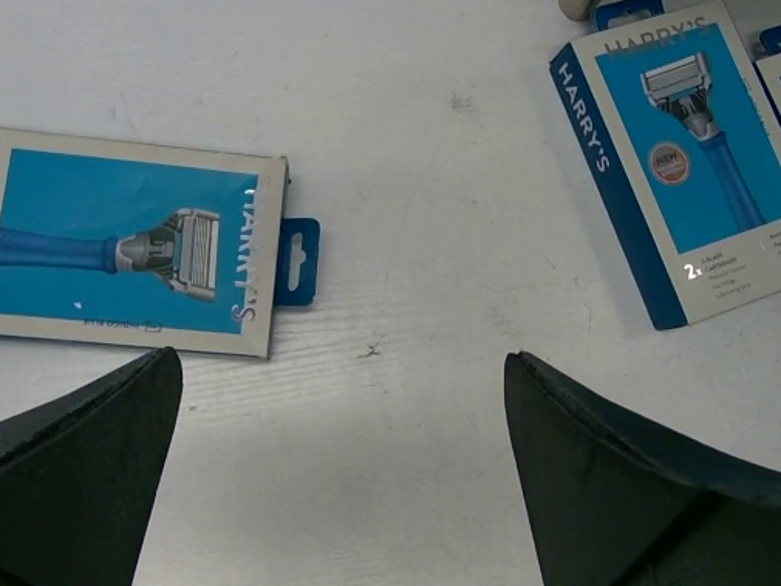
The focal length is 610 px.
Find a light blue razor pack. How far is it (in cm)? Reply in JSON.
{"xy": [719, 229], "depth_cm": 36.3}
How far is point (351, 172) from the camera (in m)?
0.38
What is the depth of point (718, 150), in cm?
37.2
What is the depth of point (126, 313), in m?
0.32
